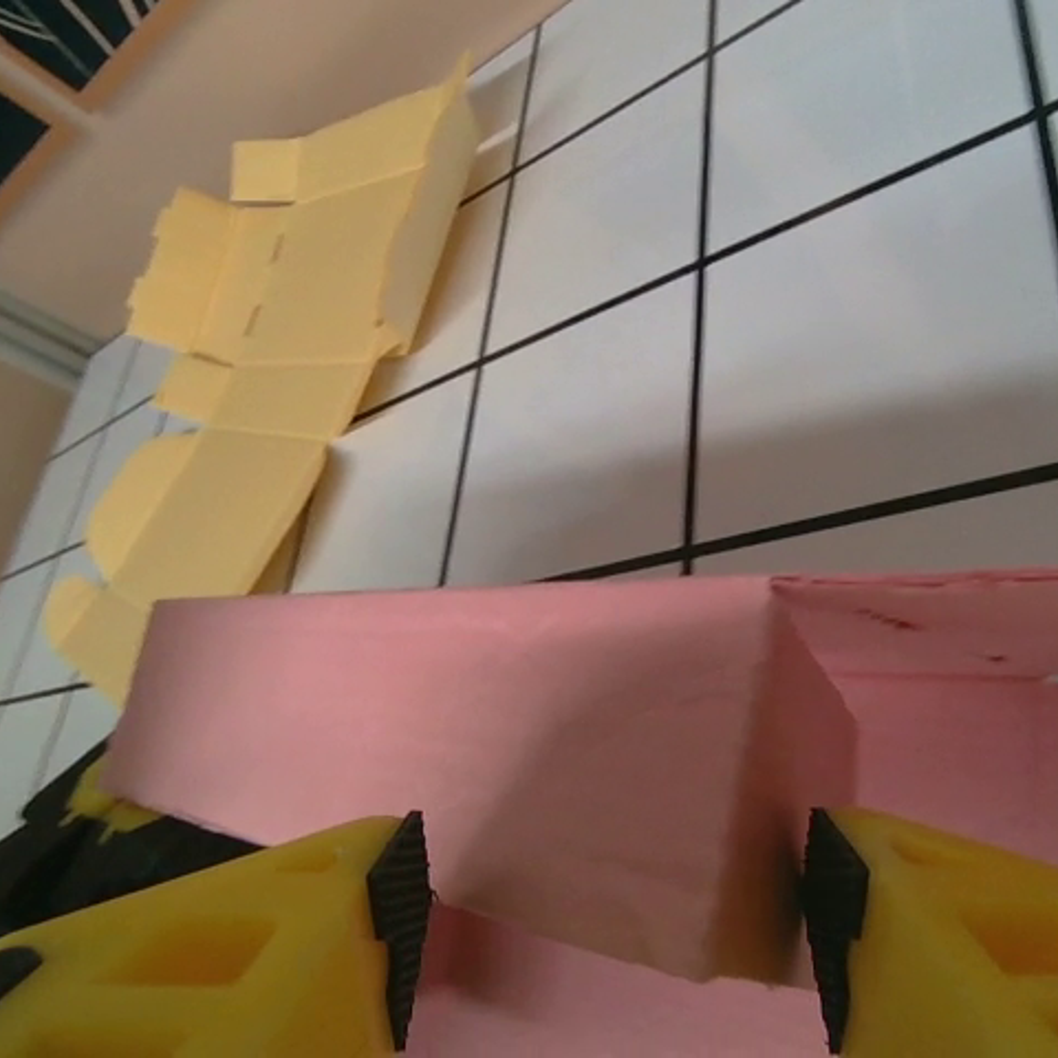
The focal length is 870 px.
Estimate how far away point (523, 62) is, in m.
0.41
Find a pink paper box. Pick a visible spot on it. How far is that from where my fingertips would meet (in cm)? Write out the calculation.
Where the fingertips would meet: at (616, 859), depth ≈ 9.3 cm
Pink paper box: at (613, 750), depth ≈ 9.4 cm
Forward = object depth - fingertip depth = 9.4 - 9.3 = 0.1 cm
Right of the fingertips ≈ 0.0 cm
Down from the fingertips ≈ -1.2 cm
Total distance = √(forward² + right² + down²) = √(0.1² + 0.0² + (-1.2)²) = 1.2 cm
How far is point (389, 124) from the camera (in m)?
0.43
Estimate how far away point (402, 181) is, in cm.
42.2
